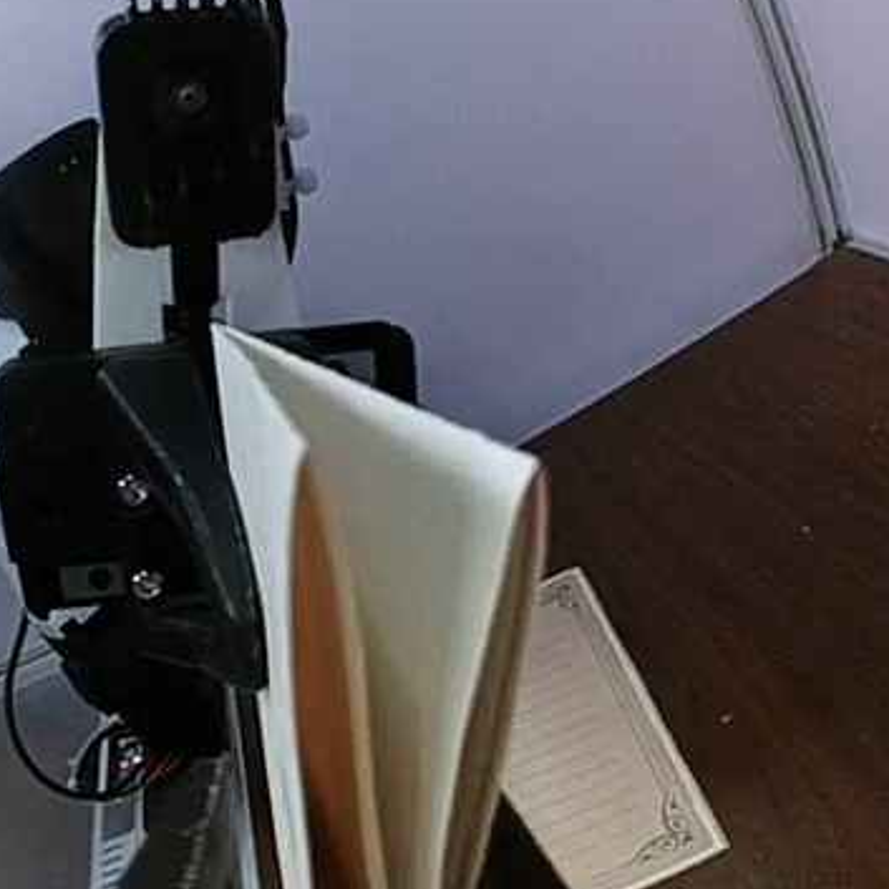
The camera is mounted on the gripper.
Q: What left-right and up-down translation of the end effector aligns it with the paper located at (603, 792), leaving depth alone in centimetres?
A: right by 15.1 and down by 30.1
